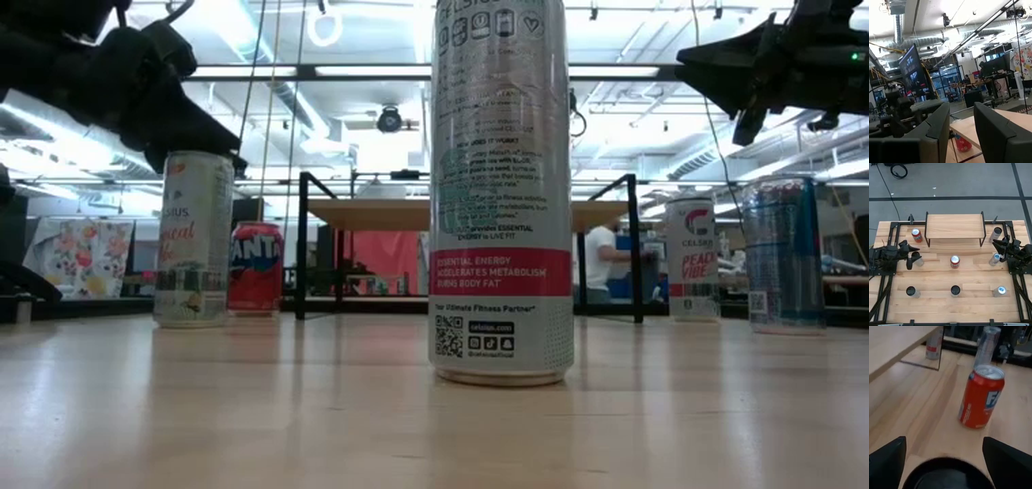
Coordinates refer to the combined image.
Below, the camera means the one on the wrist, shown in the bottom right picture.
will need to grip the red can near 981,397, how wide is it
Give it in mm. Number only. 63
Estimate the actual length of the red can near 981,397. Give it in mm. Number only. 128
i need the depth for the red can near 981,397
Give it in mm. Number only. 294
